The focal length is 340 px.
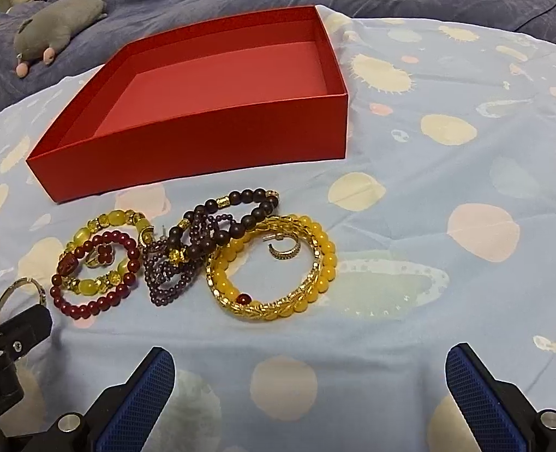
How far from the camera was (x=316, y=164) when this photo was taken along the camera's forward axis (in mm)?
222

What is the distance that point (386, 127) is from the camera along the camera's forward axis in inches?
9.42

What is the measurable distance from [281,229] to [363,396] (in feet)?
0.324

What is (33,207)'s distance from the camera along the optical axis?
25.3 centimetres

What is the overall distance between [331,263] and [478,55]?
363mm

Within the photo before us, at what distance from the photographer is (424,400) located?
4.75 inches

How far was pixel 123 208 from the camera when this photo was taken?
0.224 m

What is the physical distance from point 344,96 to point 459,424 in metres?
0.181

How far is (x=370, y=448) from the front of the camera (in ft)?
0.369

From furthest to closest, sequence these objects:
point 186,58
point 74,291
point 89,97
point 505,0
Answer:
point 505,0 → point 186,58 → point 89,97 → point 74,291

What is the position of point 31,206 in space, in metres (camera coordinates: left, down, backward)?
(0.230, -0.024, -0.255)

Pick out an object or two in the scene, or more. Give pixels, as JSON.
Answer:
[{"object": "red box", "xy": [198, 108]}, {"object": "bracelets", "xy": [198, 255]}]

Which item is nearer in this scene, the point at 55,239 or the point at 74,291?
the point at 74,291

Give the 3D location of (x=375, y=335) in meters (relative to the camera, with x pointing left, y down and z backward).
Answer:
(-0.044, 0.050, -0.144)

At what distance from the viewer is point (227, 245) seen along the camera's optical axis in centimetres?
18.4

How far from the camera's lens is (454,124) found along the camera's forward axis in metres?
0.238

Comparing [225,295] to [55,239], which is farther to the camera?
[55,239]

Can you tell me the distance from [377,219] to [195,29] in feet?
1.091
